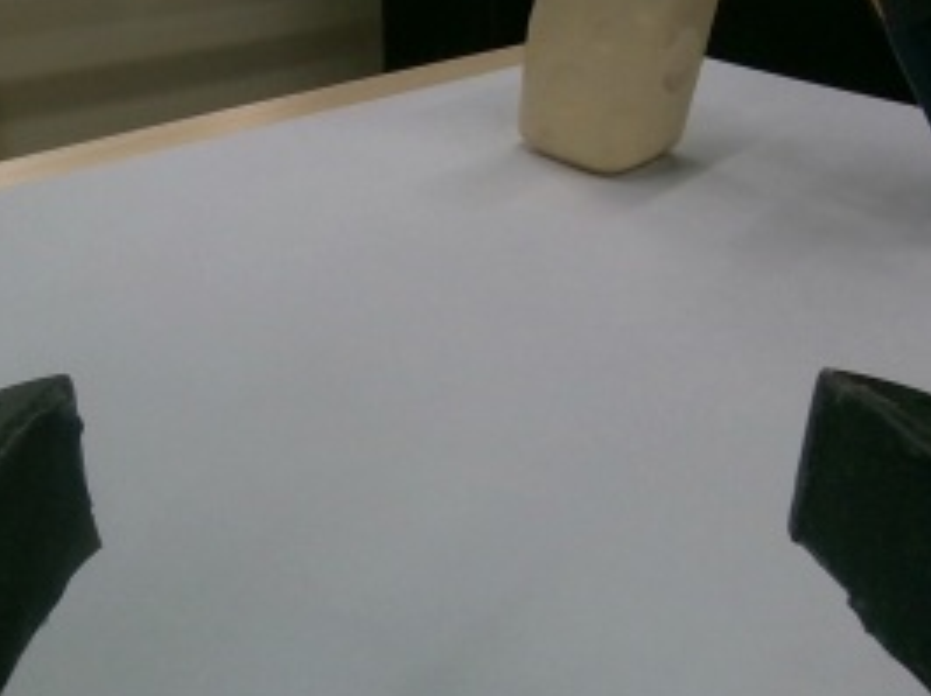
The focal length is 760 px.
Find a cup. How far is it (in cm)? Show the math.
Pixel: (624, 12)
Opposite edges: (525, 46), (699, 70)
Span in pixels = √((699 − 525)² + (70 − 46)²) = 176 px
Physical span ≈ 9.7 cm
Depth = focal length × physical span ÷ span in pixels = 760 × 9.7 ÷ 176 = 41.9 cm
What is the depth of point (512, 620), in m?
0.20
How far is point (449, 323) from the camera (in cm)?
31.1
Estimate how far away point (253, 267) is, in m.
0.35
